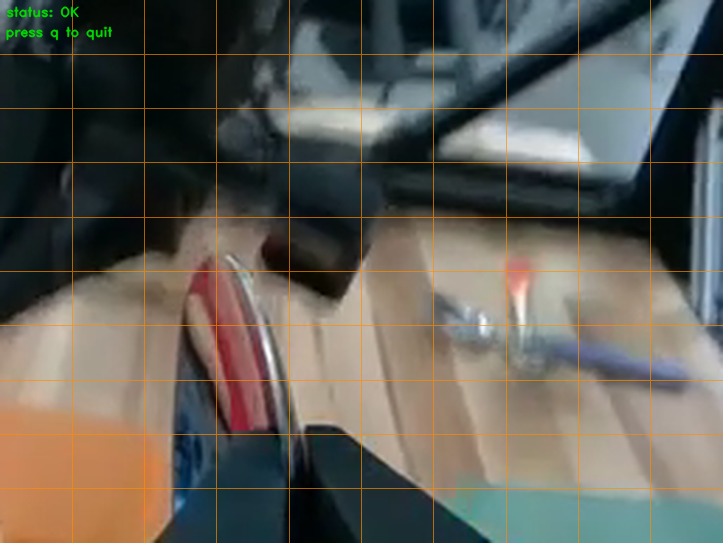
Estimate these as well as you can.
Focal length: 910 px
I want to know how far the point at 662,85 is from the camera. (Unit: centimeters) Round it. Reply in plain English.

That's 74 cm.

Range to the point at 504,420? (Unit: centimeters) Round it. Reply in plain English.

About 51 cm from the camera.

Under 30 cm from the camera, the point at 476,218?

no

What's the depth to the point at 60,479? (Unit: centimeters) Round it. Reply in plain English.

40 cm, roughly.

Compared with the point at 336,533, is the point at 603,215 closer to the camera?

no

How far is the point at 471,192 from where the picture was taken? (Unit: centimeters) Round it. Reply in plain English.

The camera is 71 cm from the point at 471,192.

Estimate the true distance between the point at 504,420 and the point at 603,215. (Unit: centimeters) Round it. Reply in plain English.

Just about 27 cm.

